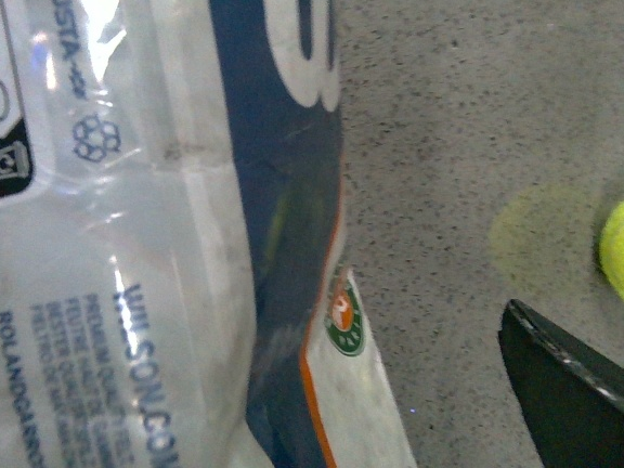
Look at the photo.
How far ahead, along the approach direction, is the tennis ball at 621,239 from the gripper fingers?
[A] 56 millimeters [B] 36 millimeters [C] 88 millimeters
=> C
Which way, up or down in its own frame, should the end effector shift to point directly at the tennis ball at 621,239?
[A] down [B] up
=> A
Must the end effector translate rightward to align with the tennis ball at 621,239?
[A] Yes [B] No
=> A
